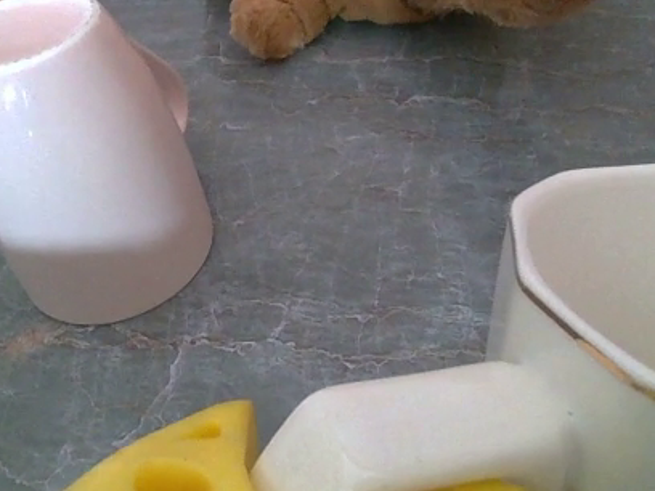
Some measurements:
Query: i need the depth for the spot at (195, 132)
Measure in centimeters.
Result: 32
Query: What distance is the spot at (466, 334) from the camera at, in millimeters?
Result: 221
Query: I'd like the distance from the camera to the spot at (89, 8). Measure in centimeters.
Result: 19
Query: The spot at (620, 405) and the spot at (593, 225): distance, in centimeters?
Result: 5
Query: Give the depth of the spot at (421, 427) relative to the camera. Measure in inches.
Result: 3
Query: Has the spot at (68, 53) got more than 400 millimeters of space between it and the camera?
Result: no
